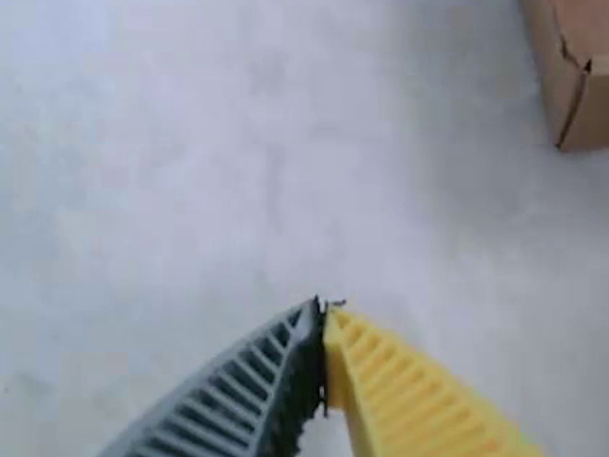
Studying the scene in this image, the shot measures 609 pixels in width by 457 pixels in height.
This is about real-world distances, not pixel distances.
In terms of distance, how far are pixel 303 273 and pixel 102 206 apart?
0.187ft

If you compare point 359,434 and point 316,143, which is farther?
point 316,143

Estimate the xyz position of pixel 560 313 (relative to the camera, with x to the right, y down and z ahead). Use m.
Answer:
(0.060, 0.020, 0.149)

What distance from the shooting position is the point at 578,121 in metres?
0.145

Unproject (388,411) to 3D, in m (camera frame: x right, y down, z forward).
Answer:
(0.013, 0.028, 0.101)

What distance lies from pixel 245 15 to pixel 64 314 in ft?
0.308

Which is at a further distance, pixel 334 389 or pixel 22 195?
pixel 22 195

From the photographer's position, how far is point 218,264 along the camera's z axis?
0.170 m

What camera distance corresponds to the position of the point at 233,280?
0.168m

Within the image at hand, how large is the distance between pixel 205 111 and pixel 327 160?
37mm

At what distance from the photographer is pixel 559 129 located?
0.153 m

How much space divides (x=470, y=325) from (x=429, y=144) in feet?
0.154

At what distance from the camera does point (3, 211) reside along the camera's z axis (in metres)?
0.181

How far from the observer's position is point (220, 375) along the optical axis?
0.106m

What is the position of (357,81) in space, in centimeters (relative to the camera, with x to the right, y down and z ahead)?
(1.4, -4.0, 17.4)

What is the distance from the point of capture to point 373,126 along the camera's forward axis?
0.171 metres

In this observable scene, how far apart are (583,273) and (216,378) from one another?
0.092 meters

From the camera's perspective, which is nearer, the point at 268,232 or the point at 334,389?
the point at 334,389

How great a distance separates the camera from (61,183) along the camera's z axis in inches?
7.12

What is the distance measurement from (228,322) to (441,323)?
5.2 cm

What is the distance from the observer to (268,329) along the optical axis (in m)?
0.117
